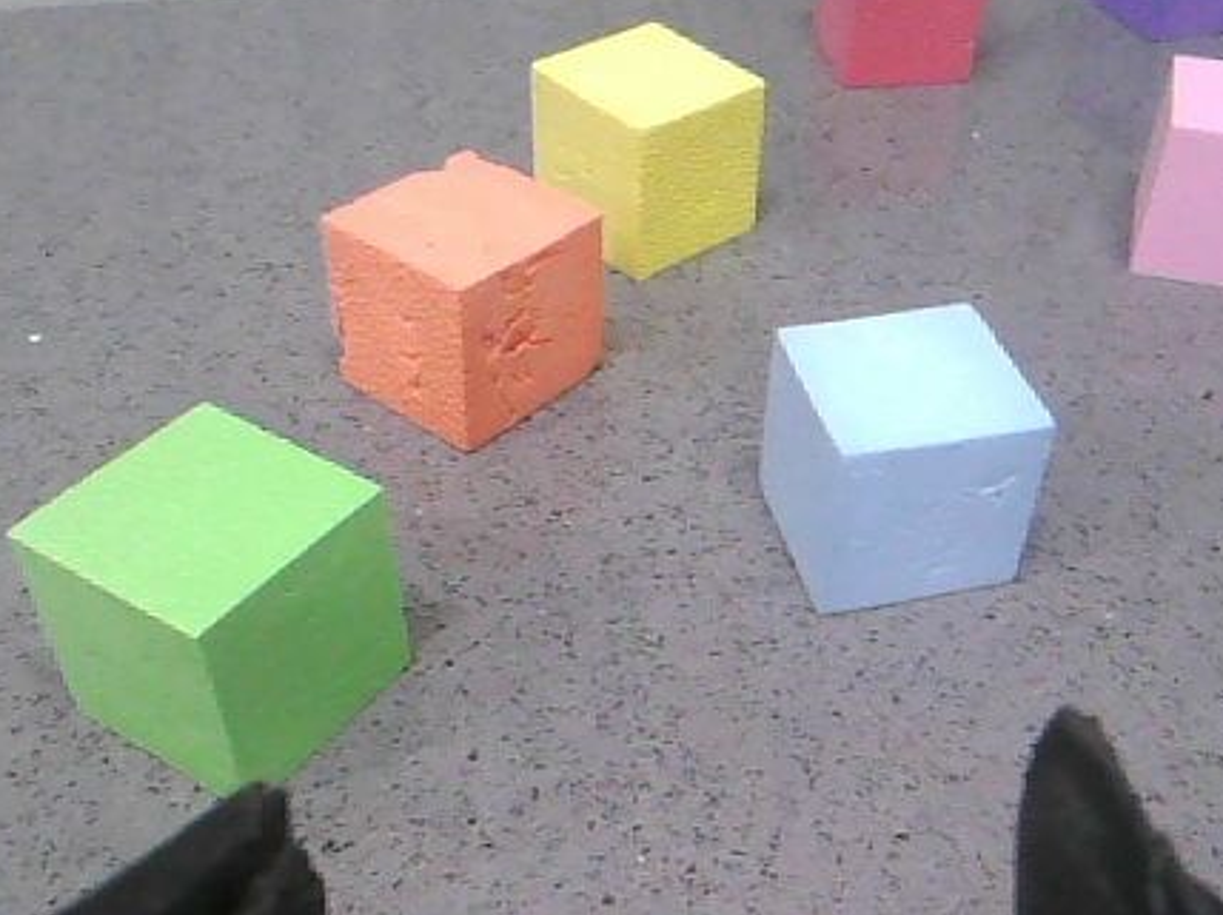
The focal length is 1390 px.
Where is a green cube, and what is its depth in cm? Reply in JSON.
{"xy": [218, 588], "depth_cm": 30.6}
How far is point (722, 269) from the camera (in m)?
0.52
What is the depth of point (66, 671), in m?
0.34
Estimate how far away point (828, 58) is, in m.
0.64
